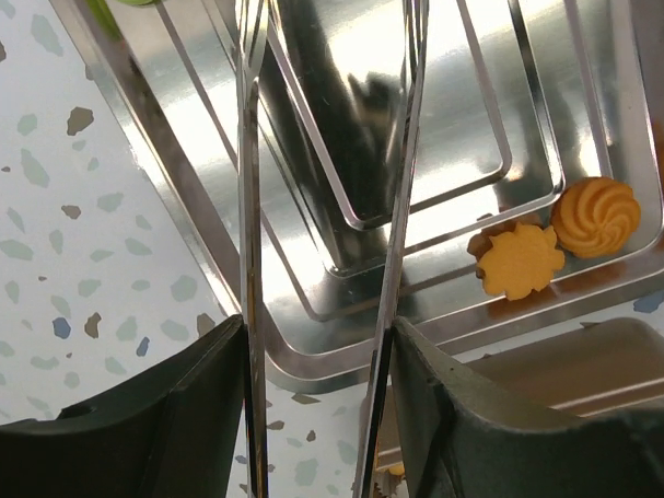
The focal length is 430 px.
### How far off is pixel 63,84 from whoever took this picture (mm)? Tell me briefly.
About 221 mm from the camera.

### Tell me the distance from the viewpoint to pixel 521,43. Report lengths in mm. Tell me briefly.
Roughly 194 mm from the viewpoint.

### depth of pixel 49,188
Report lengths in mm. Tell me briefly.
Depth: 242 mm.

### Estimate, in the real 3D scene, the distance from pixel 521,43 to pixel 233,55. Report lengths in mm. Tell me briefly.
About 136 mm.

### Pixel 159,297 is less than 400 mm from camera, true?
yes

### How far is it from pixel 63,84 over to pixel 49,188 (mm)? Tell me briefly.
Estimated: 59 mm.

### Pixel 159,297 to pixel 291,481, how far (mm)? Tell me briefly.
Best guess: 163 mm.

### quick q: pixel 291,481 under 170 mm from the cam?
no

